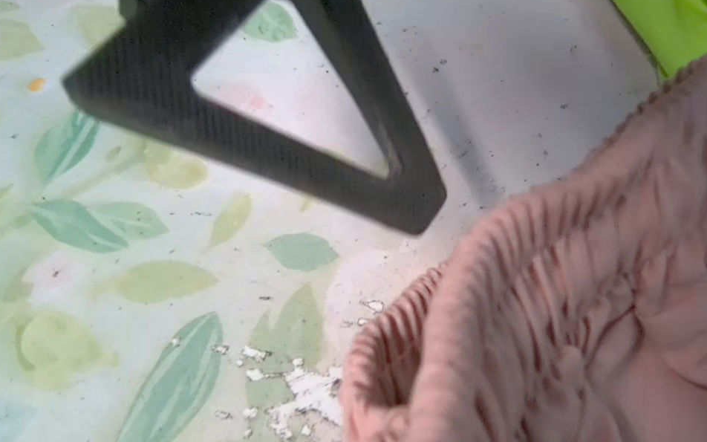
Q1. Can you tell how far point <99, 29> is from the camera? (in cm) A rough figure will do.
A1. 27

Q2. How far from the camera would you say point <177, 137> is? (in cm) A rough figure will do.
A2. 9

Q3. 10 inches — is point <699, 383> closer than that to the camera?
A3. yes

